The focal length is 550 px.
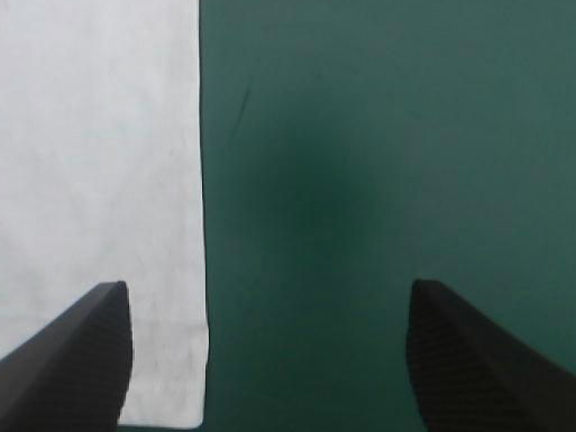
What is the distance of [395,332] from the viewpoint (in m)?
0.279

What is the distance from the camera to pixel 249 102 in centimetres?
26.7

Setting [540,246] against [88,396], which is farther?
[540,246]

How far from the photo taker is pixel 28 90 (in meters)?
0.263

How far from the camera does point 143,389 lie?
0.286 metres

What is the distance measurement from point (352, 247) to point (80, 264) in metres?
0.136

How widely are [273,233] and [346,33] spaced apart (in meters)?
0.104

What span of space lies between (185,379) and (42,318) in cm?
7.9

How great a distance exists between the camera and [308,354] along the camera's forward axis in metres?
0.282

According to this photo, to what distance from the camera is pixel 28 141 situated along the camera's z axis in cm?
26.8

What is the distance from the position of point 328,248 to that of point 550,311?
108 mm

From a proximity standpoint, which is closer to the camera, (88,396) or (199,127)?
(88,396)

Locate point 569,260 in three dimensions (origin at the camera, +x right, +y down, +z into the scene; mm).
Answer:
(132, 21, 272)

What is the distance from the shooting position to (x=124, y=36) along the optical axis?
0.855 ft

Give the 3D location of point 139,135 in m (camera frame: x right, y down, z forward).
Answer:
(-0.073, -0.040, 0.267)

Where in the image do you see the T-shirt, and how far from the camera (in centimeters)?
(47,156), 26.9 centimeters

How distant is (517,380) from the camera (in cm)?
8.4
